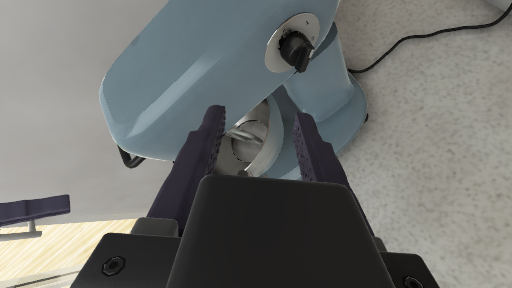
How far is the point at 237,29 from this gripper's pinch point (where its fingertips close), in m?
0.106

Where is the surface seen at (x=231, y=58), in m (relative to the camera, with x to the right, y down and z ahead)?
(-0.023, -0.081, 0.236)

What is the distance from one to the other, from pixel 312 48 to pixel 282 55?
0.106 ft

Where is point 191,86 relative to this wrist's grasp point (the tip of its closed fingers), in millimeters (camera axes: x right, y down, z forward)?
(-65, -40, 73)

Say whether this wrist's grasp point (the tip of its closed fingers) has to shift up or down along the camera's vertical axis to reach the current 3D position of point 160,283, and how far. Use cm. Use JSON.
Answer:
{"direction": "down", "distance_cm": 4.5}

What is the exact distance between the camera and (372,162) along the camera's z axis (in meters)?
0.471

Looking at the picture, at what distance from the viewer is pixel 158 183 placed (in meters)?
1.044

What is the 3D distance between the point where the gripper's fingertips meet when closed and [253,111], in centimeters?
36.2

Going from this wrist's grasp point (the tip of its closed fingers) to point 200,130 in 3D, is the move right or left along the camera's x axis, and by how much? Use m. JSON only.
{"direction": "left", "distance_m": 0.031}

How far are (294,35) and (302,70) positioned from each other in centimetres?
3.5

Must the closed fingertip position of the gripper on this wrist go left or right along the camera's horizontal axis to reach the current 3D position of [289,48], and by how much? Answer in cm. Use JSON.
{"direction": "right", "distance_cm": 3.1}

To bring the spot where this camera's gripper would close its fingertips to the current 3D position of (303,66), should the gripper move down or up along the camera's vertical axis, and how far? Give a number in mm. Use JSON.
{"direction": "up", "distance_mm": 63}

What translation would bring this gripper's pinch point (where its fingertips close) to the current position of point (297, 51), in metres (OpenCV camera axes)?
(0.039, -0.076, 0.081)

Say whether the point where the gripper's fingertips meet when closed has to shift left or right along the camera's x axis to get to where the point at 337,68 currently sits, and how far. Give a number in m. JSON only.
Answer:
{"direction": "right", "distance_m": 0.118}

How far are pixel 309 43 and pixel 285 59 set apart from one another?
2.8 cm

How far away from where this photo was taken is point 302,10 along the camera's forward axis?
0.234m

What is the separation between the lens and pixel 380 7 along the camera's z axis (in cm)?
52.6

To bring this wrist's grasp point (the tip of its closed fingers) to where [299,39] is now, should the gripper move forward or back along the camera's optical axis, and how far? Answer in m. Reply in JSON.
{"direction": "forward", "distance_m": 0.077}

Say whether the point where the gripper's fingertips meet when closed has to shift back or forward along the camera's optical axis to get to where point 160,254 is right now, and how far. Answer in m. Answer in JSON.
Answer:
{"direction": "back", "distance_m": 0.110}

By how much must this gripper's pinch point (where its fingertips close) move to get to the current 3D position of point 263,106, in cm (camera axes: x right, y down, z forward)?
(1.3, -6.0, 33.9)
